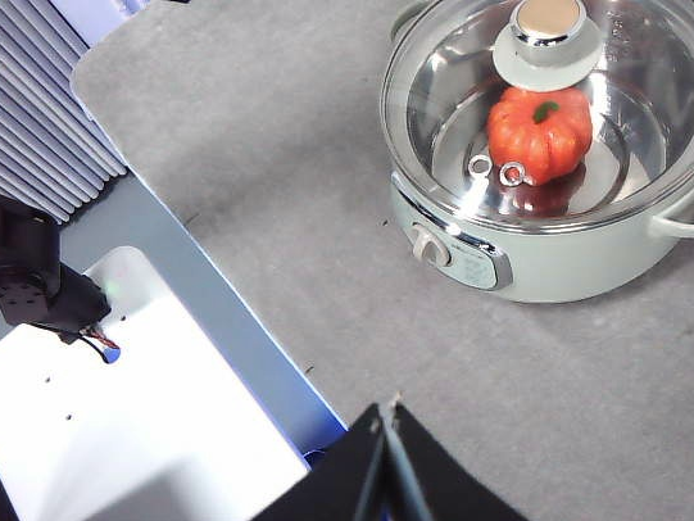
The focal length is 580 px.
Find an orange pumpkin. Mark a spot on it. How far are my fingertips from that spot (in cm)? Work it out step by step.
Where the fingertips would meet: pixel (385, 417), depth ≈ 13.4 cm
Orange pumpkin: pixel (539, 131), depth ≈ 43.7 cm
Forward = object depth - fingertip depth = 43.7 - 13.4 = 30.3 cm
Right of the fingertips ≈ 11.5 cm
Down from the fingertips ≈ -15.8 cm
Total distance = √(forward² + right² + down²) = √(30.3² + 11.5² + (-15.8)²) = 36.1 cm
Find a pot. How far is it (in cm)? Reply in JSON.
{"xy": [571, 238], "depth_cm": 37.1}
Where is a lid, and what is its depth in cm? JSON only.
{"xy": [656, 86], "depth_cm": 45.3}
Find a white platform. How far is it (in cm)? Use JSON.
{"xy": [154, 439], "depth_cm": 51.7}
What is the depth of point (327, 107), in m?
0.621
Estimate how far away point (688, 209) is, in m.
0.381
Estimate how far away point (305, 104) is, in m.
0.629
